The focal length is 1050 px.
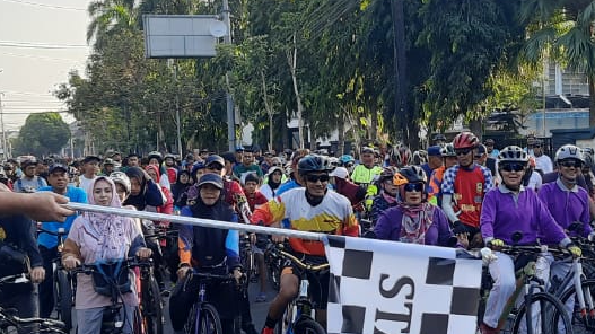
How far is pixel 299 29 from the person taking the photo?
39445 millimetres

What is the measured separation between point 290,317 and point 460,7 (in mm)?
25168

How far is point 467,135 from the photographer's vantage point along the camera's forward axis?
38.2 ft

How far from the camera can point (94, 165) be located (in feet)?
41.8

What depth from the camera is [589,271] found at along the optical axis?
9401 millimetres

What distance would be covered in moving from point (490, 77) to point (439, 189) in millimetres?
19182

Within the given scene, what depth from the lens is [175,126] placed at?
6131cm

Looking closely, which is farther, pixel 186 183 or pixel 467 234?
pixel 186 183

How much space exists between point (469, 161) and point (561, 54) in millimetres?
20886

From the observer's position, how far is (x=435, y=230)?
27.4 ft

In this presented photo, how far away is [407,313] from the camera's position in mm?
4034

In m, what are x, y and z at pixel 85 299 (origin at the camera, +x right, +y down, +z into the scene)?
(-1.66, 1.05, 8.31)

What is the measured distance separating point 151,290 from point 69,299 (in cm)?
103

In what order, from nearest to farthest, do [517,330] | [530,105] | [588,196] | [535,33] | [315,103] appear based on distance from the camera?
[517,330], [588,196], [535,33], [315,103], [530,105]

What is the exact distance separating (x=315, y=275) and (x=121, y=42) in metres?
51.3

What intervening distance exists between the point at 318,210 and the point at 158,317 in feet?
9.30

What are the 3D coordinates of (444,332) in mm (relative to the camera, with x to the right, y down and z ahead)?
(572, 644, 4013)

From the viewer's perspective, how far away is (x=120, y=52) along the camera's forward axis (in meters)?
57.6

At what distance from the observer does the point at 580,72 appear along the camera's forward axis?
109 ft

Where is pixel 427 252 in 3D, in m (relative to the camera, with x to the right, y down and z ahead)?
(0.51, 0.33, 4.06)

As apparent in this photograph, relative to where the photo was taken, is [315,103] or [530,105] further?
[530,105]

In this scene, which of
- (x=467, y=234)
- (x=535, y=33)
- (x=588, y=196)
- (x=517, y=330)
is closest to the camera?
(x=517, y=330)

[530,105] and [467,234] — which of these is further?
[530,105]
